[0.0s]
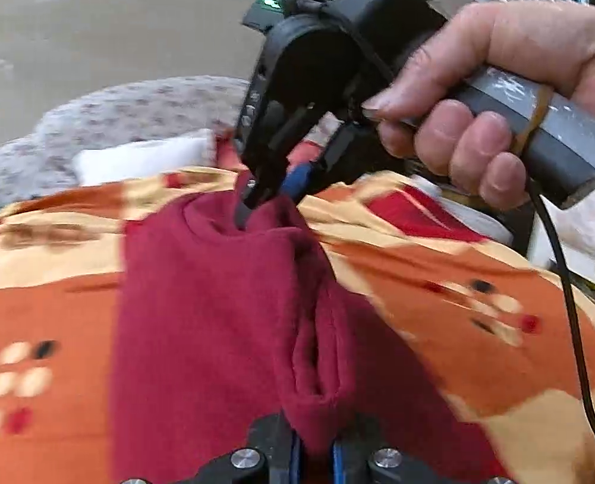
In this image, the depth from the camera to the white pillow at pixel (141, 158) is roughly 965 mm.
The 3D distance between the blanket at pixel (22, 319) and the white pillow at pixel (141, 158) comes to 729 mm.
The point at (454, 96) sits 134 mm from the camera.
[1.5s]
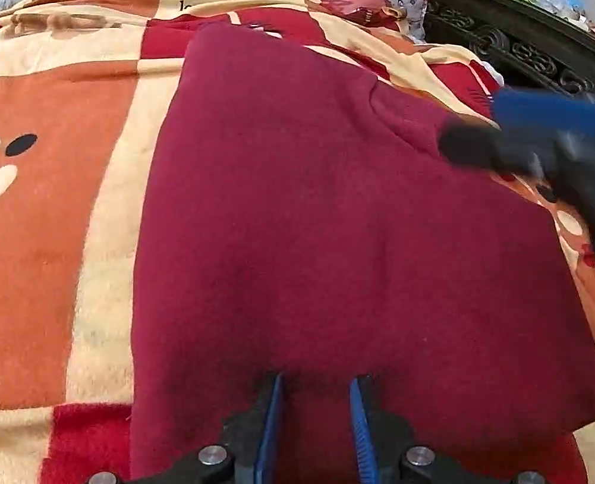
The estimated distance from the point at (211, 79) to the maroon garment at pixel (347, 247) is 121 mm.
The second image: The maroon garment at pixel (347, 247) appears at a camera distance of 135 mm.
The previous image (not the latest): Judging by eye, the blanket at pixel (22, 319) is 324 mm from the camera.
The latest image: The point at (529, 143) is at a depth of 90 mm.
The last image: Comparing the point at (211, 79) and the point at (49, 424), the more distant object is the point at (211, 79).
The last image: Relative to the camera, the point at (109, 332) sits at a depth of 131 mm.
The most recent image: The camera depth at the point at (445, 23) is 1123 mm.
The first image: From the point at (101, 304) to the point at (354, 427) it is 357 mm.
